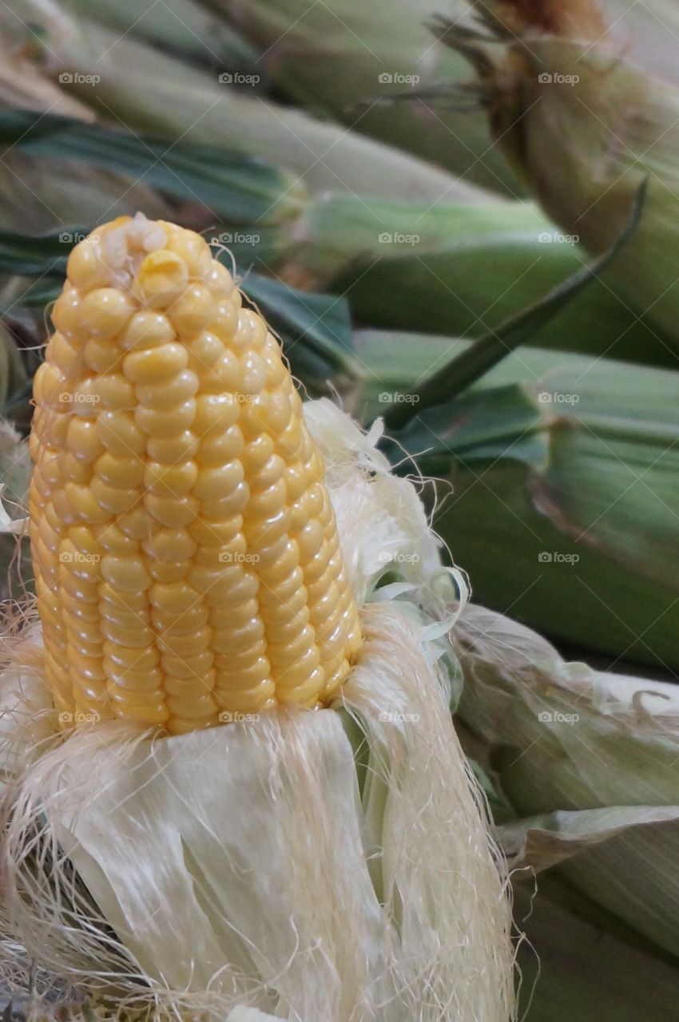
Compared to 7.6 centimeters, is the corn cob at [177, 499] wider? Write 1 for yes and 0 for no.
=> 0
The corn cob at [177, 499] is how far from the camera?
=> Maybe 15.8 centimeters.
